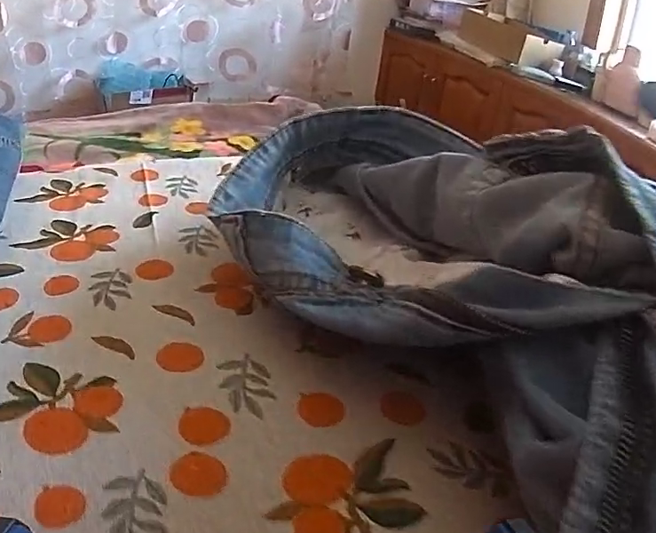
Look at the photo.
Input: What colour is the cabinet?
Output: Reddish brown
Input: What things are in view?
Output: Denim garment, printed sheet, floral blanket, patterned curtain, wooden cabinet, cardboard box, assorted clutter
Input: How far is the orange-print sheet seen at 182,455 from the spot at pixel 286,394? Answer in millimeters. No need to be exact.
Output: ~56 millimetres
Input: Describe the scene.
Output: A blue denim garment with a grey lining lies crumpled on a white sheet printed with oranges and leaves. Behind it are a floral blanket and a pale curtain with a circle pattern. A wooden cabinet along the right side holds a cardboard box, bottles and other clutter near a bright window.
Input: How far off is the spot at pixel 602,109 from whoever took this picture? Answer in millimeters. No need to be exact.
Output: Its depth is about 1471 millimetres.
